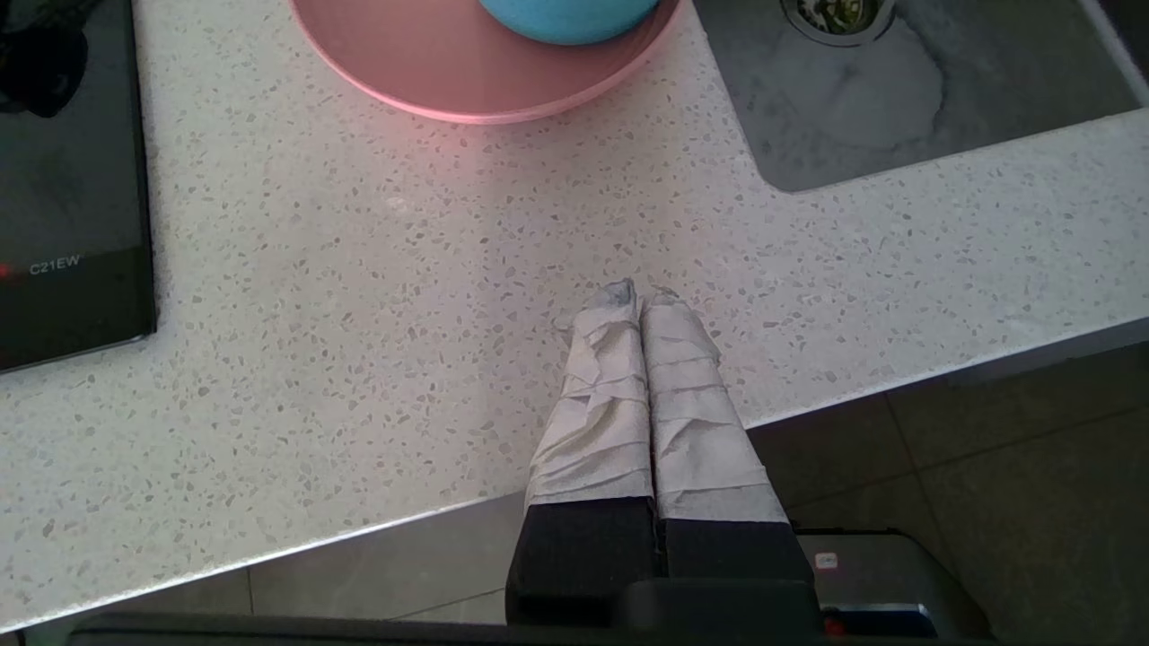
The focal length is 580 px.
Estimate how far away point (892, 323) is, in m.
0.26
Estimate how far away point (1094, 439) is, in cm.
113.3
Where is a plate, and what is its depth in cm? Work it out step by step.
Position in the image: (431, 72)
Endpoints: (325, 62), (646, 62)
Size in the image = 646 - 325 = 321 px
True size ≈ 14.9 cm
Distance from the camera = focal length · true size / size in the image = 580 · 14.9 / 321 = 26.9 cm
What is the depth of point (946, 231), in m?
0.27
